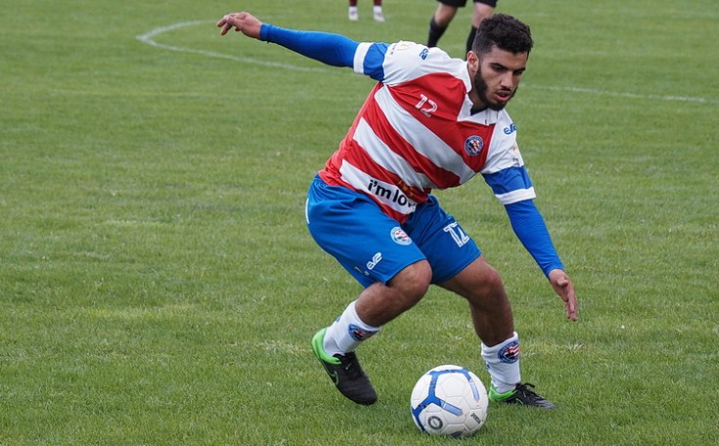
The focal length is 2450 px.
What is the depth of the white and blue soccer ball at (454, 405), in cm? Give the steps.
Edges: (409, 401), (489, 401)
Real size ≈ 32.7 cm
Size in pixels = 489 − 409 = 80 px
Distance from the camera = focal length × real size ÷ size in pixels = 2450 × 32.7 ÷ 80 = 1001.4 cm
